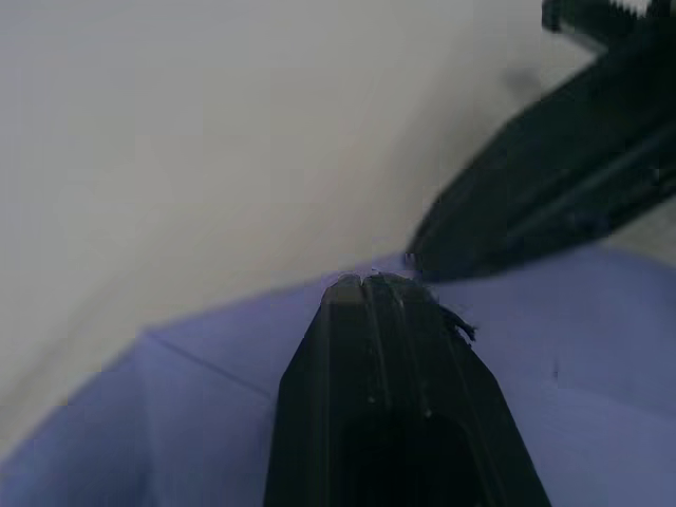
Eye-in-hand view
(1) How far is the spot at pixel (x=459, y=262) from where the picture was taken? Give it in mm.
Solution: 93 millimeters
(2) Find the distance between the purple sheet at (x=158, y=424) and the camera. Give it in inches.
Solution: 3.1 inches
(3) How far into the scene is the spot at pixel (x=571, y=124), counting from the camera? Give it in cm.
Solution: 8.5 centimeters
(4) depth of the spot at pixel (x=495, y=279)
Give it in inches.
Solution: 4.1 inches
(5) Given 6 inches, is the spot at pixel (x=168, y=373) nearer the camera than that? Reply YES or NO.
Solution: YES
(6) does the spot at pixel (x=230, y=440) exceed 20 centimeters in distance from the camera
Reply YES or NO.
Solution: NO
